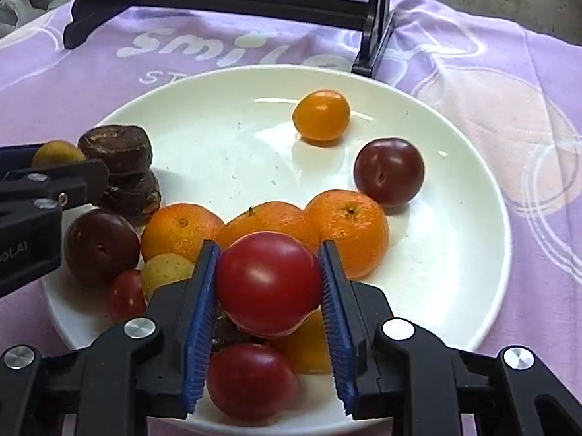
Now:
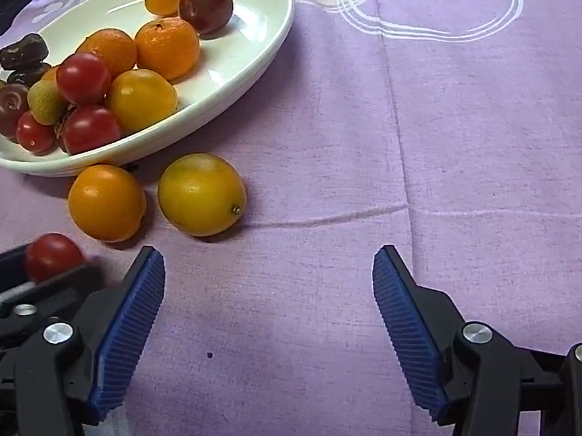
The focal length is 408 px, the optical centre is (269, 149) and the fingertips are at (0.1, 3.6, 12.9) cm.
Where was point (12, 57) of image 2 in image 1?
[107, 160]
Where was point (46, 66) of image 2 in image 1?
[149, 180]
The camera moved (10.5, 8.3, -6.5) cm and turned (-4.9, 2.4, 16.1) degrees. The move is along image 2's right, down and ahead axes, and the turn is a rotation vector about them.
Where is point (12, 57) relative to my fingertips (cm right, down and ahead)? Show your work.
Same point in image 1: (107, 160)
Lens distortion: too large to triangulate
Estimated depth ~ 26.4 cm
Right of the camera ~ -19.9 cm
Down from the camera ~ -7.2 cm
From the fingertips = (right, down, depth) - fingertips = (-19.9, -7.2, 26.4) - (0.1, 3.6, 12.9) = (-20.0, -10.8, 13.5) cm
Between the fingers? no
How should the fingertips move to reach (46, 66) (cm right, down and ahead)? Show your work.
Same point in image 1: (149, 180)
Lens distortion: too large to triangulate
Estimated depth ~ 28.5 cm
Right of the camera ~ -17.8 cm
Down from the camera ~ -6.7 cm
From the fingertips = (right, down, depth) - fingertips = (-17.8, -6.7, 28.5) - (0.1, 3.6, 12.9) = (-17.9, -10.3, 15.6) cm
Between the fingers? no
